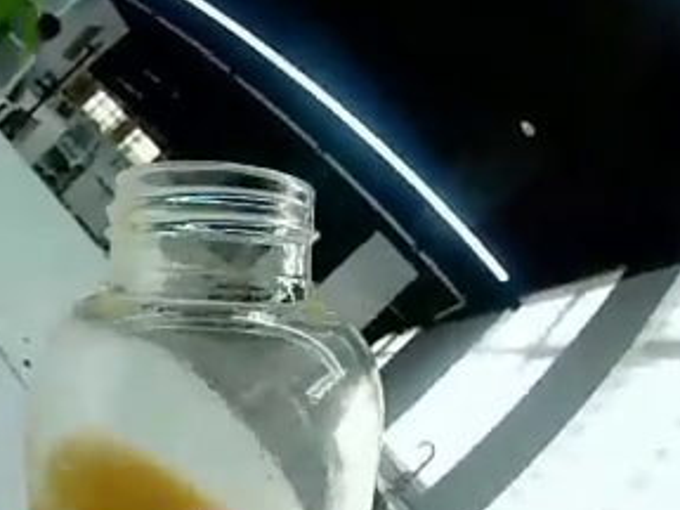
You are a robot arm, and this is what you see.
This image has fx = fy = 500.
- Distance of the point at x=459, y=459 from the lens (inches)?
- I'd estimate 93.8 inches.
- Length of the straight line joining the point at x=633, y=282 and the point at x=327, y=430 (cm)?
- It comes to 295.0 centimeters.
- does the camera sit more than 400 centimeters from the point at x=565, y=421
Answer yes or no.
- no
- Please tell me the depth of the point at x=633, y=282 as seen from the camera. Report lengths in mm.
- Roughly 2492 millimeters.
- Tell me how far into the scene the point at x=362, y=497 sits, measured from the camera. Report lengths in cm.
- The depth is 7.7 centimeters.
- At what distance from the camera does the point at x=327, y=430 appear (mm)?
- Roughly 74 millimeters.
